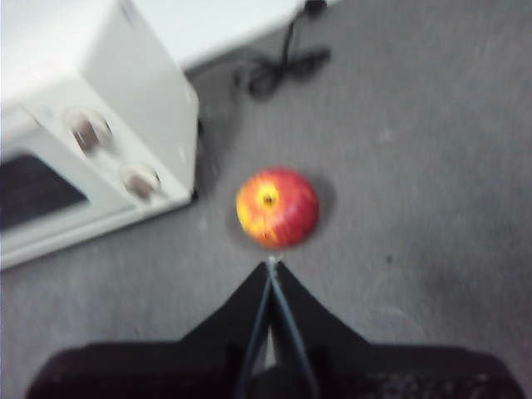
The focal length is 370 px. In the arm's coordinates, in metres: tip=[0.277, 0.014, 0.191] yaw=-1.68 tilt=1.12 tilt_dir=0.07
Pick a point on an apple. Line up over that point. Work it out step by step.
Apple: pixel (277, 206)
Going straight down, the gripper lands at: (358, 397)
Gap right in the image ~ -0.042 m
Gap up in the image ~ 0.141 m
Image right, in the arm's axes = (cos(yaw), sin(yaw)) = (cos(-1.68), sin(-1.68)) = (-0.109, -0.994)
Image up, in the arm's axes = (-sin(yaw), cos(yaw)) = (0.994, -0.109)
Move = gap right * image right + gap up * image up = -0.042 * (-0.109, -0.994) + 0.141 * (0.994, -0.109) = (0.145, 0.026) m
New position = tip + move = (0.277, 0.014) + (0.145, 0.026) = (0.422, 0.040) m
Distance to move = sqrt(0.145**2 + 0.026**2) = 0.147 m
Lined up before moving (within 0.02 m)? 0.147 >= 0.02, so no
